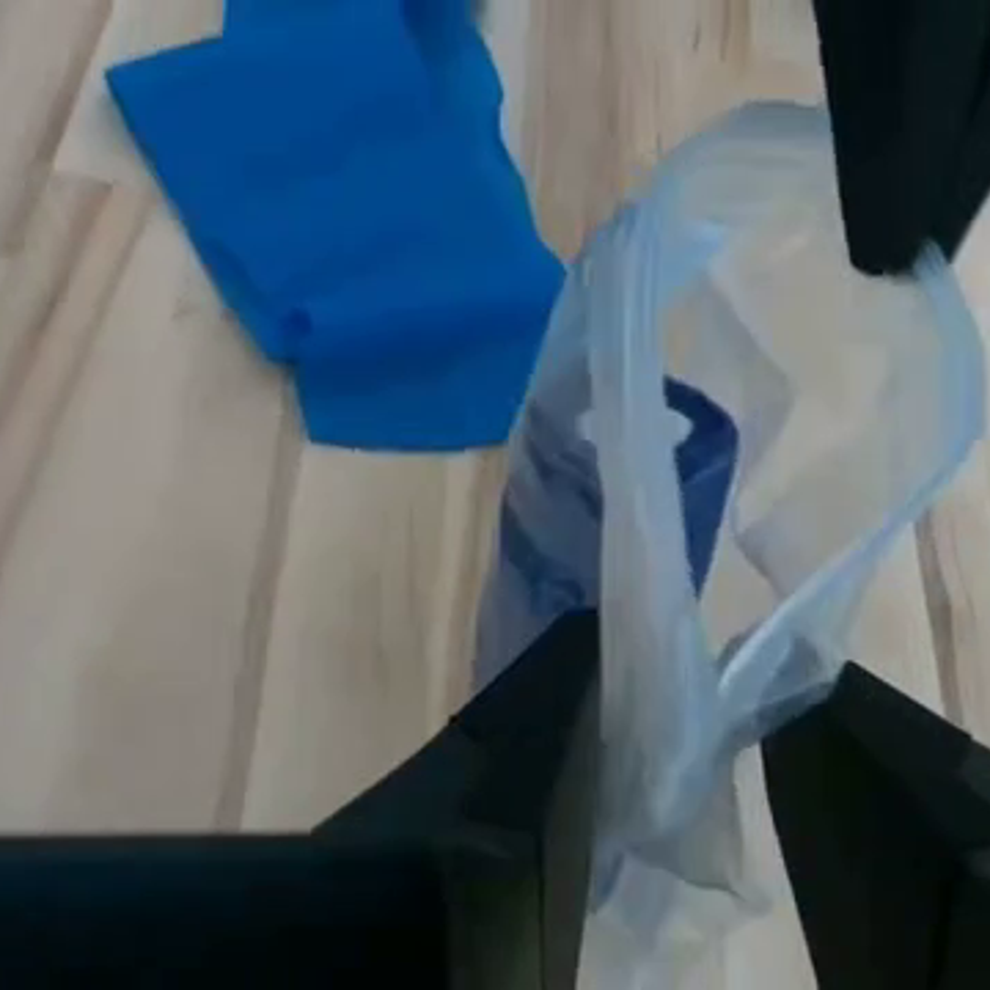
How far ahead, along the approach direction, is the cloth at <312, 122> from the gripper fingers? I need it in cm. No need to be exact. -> 23 centimeters
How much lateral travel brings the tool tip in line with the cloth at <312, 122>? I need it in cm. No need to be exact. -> left by 11 centimeters
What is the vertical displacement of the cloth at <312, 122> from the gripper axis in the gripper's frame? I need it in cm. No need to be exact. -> up by 7 centimeters
